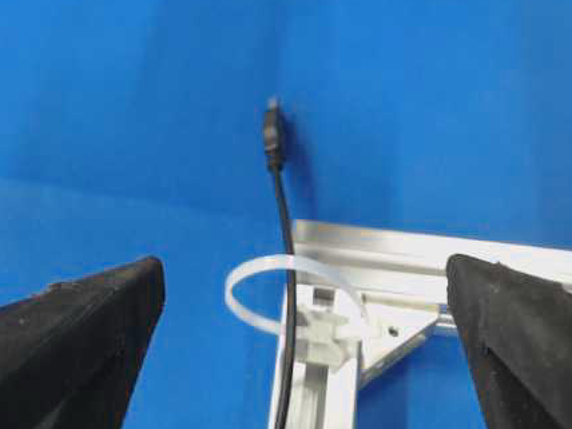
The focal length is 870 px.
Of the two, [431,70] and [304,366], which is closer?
[304,366]

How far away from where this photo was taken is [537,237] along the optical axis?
361 millimetres

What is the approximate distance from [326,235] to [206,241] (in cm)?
5.8

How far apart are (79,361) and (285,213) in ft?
0.716

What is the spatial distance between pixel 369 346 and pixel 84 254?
0.406 ft

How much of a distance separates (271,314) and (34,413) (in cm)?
24.1

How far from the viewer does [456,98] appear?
401 mm

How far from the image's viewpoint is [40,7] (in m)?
0.425

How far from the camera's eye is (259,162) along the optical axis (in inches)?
14.89

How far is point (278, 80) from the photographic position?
0.404m

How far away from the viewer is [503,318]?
12.2 cm

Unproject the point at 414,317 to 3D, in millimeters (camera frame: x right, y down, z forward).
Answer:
(47, 37, 313)

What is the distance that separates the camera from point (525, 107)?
15.69 inches

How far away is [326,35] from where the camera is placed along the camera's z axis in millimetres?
419

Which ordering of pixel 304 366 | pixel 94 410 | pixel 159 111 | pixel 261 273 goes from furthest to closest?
pixel 159 111 > pixel 261 273 > pixel 304 366 > pixel 94 410

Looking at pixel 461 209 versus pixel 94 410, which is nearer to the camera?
pixel 94 410

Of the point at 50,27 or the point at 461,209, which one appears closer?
the point at 461,209

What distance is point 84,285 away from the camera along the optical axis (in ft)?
0.429

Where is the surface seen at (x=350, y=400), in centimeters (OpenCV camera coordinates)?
(2.2, 6.3, 29.2)

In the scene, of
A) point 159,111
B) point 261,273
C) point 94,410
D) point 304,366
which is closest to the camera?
point 94,410

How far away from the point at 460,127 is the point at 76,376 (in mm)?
303

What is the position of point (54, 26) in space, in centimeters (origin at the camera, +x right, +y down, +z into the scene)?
(-11.0, -9.0, 41.8)

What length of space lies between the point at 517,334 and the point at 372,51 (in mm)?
313
